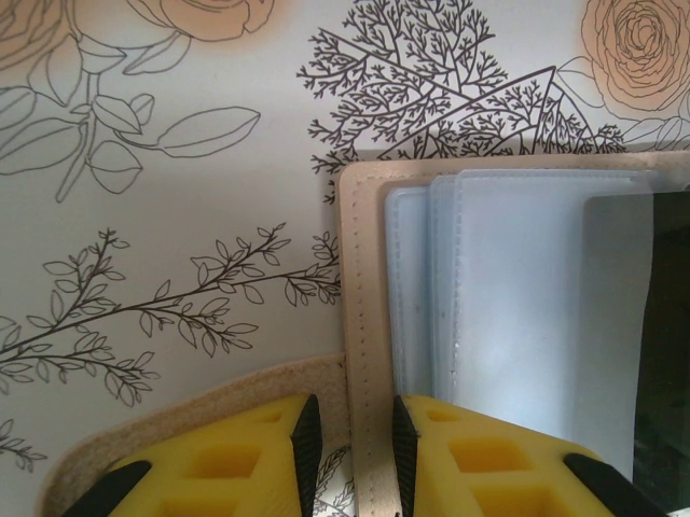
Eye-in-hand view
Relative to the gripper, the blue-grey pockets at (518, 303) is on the right.
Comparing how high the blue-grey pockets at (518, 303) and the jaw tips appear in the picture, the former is higher.
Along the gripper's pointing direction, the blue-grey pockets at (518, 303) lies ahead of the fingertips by 0.014 m.
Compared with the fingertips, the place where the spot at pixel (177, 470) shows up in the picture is lower.
